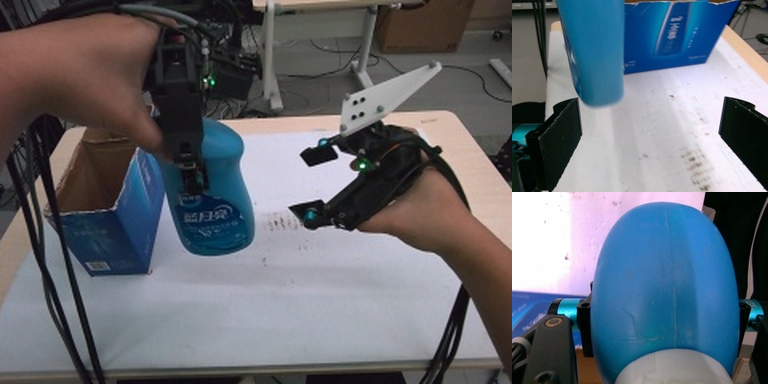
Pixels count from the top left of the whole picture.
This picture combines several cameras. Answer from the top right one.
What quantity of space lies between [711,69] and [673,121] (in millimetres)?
190

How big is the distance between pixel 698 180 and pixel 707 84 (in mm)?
213

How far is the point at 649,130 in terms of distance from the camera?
32.0 cm

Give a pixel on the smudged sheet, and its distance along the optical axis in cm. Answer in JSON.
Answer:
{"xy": [670, 136], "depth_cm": 31.7}

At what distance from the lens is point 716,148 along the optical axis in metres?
0.31

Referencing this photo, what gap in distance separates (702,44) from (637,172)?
30.0cm

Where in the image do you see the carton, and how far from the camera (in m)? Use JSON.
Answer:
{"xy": [674, 33], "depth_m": 0.347}

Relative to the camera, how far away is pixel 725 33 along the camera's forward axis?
1.792 ft

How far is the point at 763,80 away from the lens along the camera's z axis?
0.43 metres

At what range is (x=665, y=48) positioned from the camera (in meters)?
0.37

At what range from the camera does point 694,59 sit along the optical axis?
42.4 centimetres

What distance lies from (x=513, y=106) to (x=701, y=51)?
0.48 meters

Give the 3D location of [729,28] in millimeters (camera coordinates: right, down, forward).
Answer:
(285, -217, 568)

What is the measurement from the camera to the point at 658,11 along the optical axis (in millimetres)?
300

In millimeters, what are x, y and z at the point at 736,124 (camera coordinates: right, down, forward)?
(49, 14, 90)

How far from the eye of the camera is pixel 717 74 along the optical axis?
42.8cm

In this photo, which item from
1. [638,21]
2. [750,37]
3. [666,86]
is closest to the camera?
[638,21]

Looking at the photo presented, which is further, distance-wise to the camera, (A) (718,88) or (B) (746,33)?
(B) (746,33)

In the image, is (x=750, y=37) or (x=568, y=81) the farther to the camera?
(x=750, y=37)
